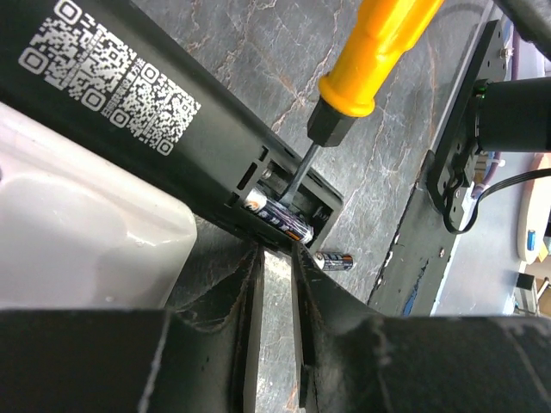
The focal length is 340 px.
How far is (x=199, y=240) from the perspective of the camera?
130mm

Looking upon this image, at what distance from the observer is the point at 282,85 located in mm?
150

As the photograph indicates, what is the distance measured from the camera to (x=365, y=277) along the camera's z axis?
0.227 m

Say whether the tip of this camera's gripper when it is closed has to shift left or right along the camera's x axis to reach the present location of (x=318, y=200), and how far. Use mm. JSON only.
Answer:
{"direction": "right", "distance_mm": 19}

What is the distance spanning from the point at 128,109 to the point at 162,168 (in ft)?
0.064

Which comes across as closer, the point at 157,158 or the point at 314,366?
the point at 314,366

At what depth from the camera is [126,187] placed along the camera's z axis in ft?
0.295

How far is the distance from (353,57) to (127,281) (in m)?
0.085

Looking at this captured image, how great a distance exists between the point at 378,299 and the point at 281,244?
132 mm

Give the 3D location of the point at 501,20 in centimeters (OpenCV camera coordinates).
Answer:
(22.5, -19.1, 34.2)

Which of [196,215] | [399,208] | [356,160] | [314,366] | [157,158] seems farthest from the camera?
[399,208]

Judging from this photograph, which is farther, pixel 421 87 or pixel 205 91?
pixel 421 87

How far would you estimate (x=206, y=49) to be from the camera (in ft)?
0.398

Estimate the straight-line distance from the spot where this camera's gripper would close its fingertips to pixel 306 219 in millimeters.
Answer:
20

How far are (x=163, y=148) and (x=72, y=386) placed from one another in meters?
0.079

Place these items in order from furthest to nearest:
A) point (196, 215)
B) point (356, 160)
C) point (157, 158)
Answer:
point (356, 160) → point (196, 215) → point (157, 158)

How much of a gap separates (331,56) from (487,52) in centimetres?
22.9

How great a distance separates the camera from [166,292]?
0.342ft

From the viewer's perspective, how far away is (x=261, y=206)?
12.7cm

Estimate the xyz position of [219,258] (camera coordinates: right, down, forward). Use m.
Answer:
(-0.025, 0.021, 0.138)

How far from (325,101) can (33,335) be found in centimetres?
8.6

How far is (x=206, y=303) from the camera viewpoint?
0.273 feet

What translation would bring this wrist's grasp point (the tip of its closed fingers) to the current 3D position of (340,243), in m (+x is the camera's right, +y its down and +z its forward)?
(0.038, 0.002, 0.051)

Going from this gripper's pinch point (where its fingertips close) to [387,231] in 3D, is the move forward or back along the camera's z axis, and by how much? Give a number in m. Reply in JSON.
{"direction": "forward", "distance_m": 0.091}

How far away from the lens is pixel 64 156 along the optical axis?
0.258 ft

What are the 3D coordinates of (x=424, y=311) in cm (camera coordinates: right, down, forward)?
(13.1, 9.5, 30.6)

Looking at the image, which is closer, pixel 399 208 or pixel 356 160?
pixel 356 160
